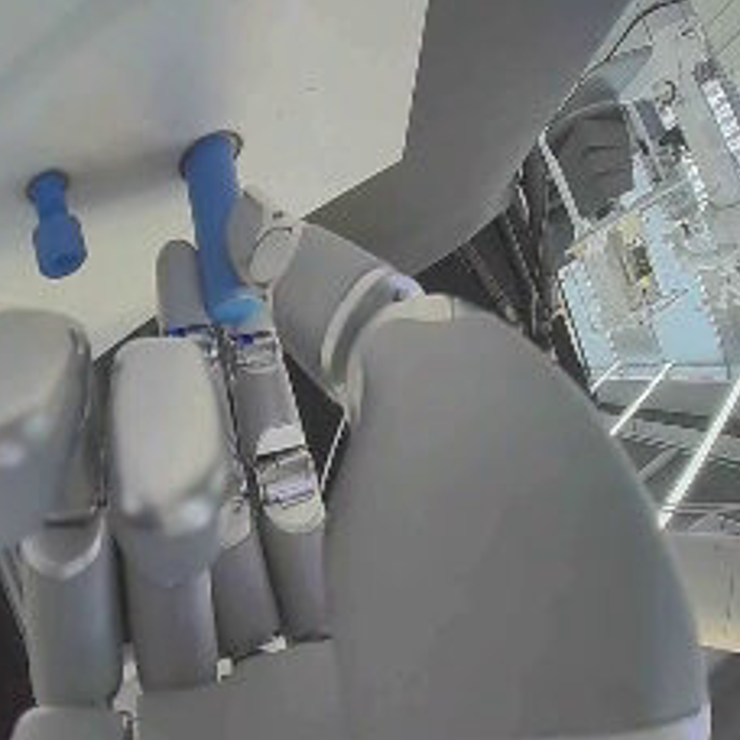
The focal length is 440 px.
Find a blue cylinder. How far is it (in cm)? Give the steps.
Pixel: (206, 167)
Opposite edges: (208, 138), (231, 322)
Apparent size = √((231 − 208)² + (322 − 138)²) = 185 px
Real size ≈ 4.8 cm
Distance = focal length × real size / apparent size = 440 × 4.8 / 185 = 11.4 cm
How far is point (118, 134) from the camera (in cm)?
10.0
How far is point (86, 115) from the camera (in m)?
0.087
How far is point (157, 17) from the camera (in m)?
0.078
